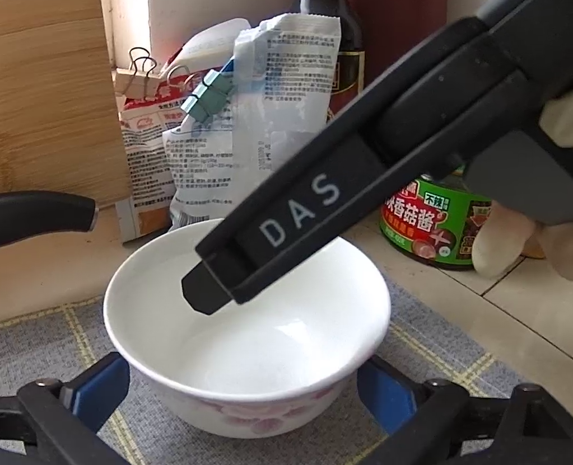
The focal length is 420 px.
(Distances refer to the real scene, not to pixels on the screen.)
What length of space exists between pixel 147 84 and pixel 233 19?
10.6 centimetres

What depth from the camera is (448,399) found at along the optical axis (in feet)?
0.302

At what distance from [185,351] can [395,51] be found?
0.276 metres

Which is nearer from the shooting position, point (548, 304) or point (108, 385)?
point (108, 385)

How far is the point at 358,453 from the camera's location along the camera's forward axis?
0.152 meters

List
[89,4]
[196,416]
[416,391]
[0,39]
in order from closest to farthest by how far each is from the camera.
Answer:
[416,391]
[196,416]
[0,39]
[89,4]

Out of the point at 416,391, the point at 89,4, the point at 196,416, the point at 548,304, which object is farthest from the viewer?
the point at 548,304

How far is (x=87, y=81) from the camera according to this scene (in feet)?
0.706

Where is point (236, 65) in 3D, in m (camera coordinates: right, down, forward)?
(-0.029, -0.105, 0.246)

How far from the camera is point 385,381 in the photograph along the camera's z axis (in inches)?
4.80

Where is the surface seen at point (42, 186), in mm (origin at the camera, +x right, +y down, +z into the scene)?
(-137, -29, 208)

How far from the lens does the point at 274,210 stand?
0.087 meters

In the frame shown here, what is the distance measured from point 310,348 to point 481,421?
103mm

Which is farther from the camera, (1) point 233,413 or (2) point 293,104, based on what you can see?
(2) point 293,104

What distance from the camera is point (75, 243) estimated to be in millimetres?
284

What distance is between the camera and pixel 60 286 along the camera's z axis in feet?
0.777

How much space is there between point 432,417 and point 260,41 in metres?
0.233

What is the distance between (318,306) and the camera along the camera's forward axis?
19.1 cm

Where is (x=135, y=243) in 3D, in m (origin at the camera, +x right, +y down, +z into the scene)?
(-0.109, 0.007, 0.290)

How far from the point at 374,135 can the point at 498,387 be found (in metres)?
0.168

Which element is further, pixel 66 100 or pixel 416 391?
pixel 66 100

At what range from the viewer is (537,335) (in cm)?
21.8
